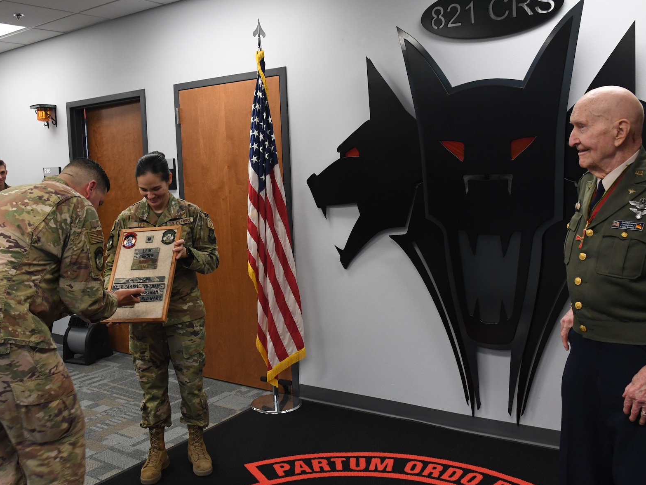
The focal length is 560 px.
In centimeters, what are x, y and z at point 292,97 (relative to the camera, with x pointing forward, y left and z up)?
(370, 20, 96)

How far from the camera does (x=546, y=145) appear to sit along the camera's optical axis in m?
2.88

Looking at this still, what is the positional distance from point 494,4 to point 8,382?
281 centimetres

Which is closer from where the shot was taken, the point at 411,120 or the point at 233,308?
the point at 411,120

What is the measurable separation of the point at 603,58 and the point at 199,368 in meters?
2.48

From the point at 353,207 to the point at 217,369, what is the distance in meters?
1.71

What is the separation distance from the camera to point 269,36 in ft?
12.3

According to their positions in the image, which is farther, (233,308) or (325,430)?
(233,308)

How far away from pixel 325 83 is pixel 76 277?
2.16 m

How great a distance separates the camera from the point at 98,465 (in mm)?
2964

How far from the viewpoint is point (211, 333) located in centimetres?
427

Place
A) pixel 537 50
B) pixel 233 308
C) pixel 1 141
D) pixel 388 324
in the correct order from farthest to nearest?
pixel 1 141 > pixel 233 308 > pixel 388 324 > pixel 537 50

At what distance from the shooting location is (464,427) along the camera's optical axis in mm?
3287

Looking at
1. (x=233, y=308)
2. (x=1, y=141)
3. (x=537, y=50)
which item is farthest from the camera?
(x=1, y=141)

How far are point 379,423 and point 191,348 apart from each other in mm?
1297

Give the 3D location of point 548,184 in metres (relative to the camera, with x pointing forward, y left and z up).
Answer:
(2.90, -1.14, 0.29)

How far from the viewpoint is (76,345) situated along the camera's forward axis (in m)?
4.69

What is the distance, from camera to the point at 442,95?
3143mm

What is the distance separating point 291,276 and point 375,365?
77 centimetres

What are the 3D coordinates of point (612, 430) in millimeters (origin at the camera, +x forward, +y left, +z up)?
(1800, -894, -580)

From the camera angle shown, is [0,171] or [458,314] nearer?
[458,314]

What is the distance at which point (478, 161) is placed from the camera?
3.08 metres

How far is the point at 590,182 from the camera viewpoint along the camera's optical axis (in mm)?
2062
